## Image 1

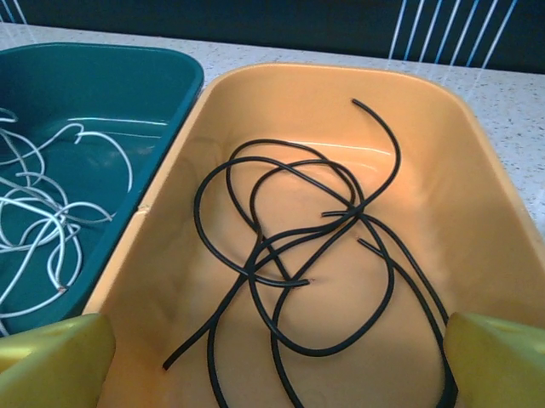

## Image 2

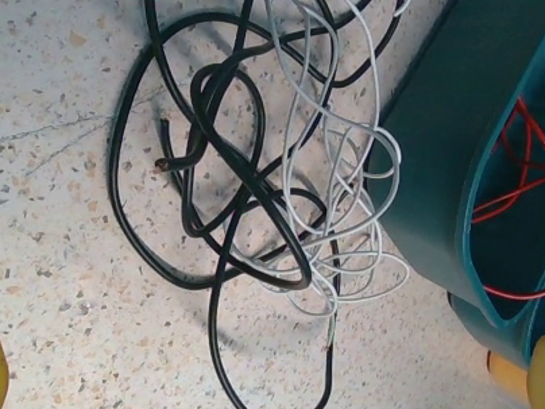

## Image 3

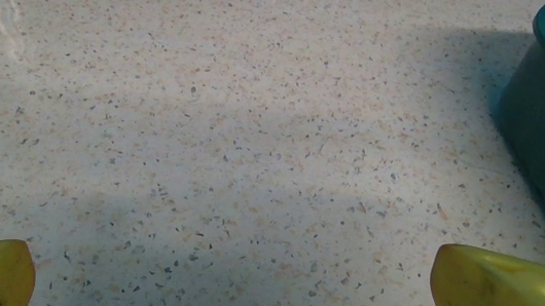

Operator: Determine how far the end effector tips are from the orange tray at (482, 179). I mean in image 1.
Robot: About 134 mm.
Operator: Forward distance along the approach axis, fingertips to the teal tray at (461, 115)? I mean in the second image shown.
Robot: About 162 mm.
